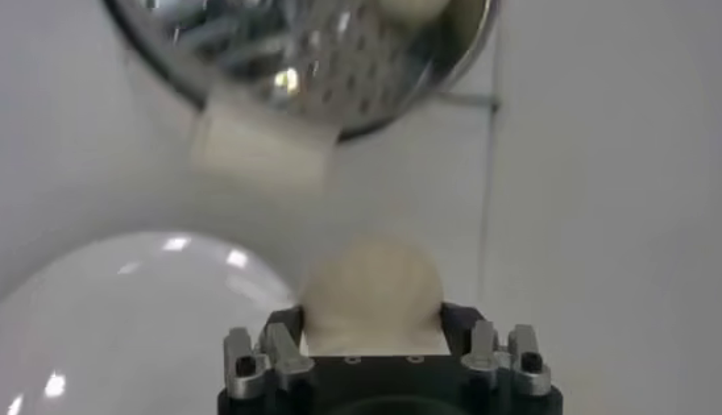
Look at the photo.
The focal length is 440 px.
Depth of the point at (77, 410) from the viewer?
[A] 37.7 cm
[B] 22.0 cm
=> A
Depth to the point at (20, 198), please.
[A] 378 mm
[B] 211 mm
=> A
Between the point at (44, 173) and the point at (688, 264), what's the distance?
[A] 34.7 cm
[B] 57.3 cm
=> B
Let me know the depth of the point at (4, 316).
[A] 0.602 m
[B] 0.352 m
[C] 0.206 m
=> B
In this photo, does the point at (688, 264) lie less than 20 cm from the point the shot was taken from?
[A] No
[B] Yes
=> A
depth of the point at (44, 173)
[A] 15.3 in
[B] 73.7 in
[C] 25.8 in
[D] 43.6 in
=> A
